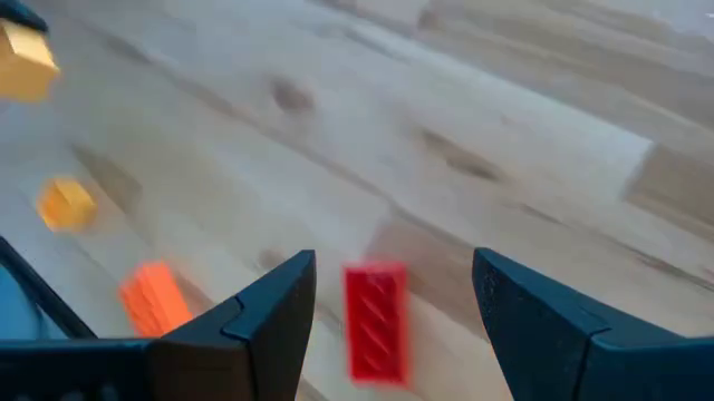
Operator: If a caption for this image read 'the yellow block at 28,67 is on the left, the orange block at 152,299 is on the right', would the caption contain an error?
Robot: no
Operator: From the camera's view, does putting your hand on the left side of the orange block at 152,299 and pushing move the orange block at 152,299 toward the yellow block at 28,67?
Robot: no
